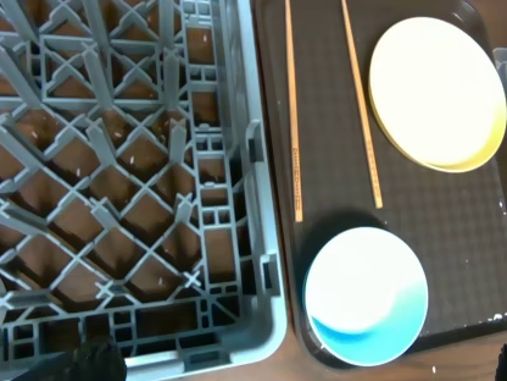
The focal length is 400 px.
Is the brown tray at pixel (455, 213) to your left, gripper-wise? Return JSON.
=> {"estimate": false}
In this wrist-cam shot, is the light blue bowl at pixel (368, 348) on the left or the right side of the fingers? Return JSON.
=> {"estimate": "right"}
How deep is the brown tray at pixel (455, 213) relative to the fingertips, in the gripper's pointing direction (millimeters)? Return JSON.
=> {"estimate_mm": 337}
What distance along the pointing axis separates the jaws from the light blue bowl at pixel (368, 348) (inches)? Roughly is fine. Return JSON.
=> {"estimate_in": 8}
